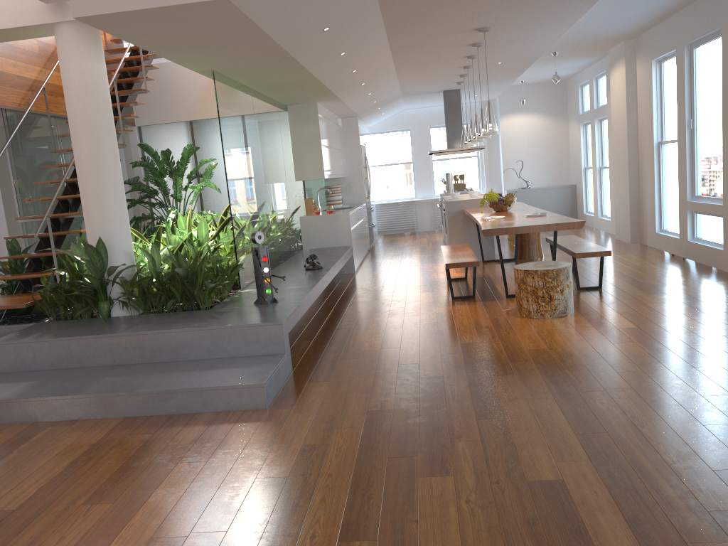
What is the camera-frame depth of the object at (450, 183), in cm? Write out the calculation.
Edges: (448, 172), (450, 194)
True size across the line of sight ~ 35.6 cm
Apparent size = sqrt((450 - 448)**2 + (194 - 172)**2) = 22 px
Focal length ~ 630 px
Depth = focal length * true size / apparent size = 630 * 35.6 / 22 = 1019.5 cm
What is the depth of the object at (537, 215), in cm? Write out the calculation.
Edges: (525, 215), (547, 213)
True size across the line of sight ~ 21.9 cm
Apparent size = sqrt((547 - 525)**2 + (215 - 213)**2) = 22 px
Depth = focal length * true size / apparent size = 630 * 21.9 / 22 = 627.1 cm
